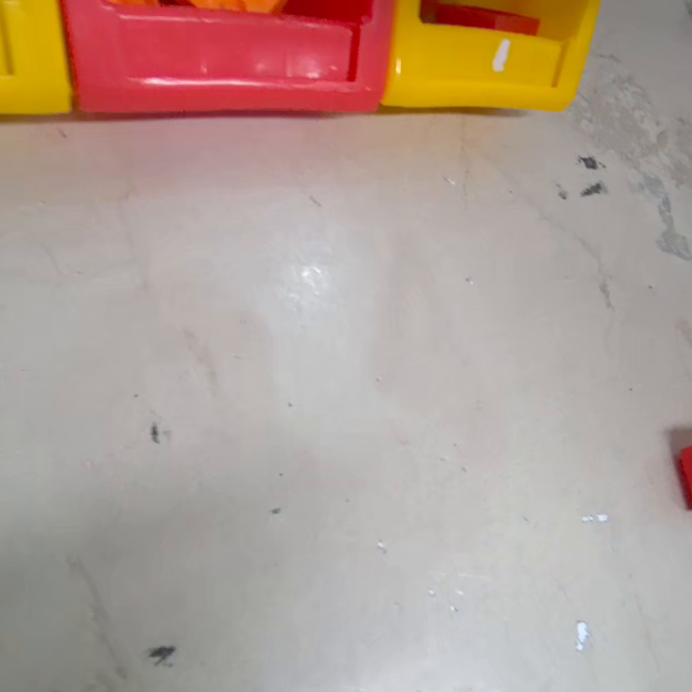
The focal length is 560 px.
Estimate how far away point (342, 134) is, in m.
0.26
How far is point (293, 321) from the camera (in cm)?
22.3
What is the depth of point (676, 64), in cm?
41.6
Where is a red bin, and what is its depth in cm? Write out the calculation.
Pixel: (158, 59)
Edge pixels: (65, 24), (391, 24)
Size in pixels = 391 - 65 = 326 px
Actual size: about 11.8 cm
Distance from the camera = focal length * actual size / size in pixels = 560 * 11.8 / 326 = 20.3 cm
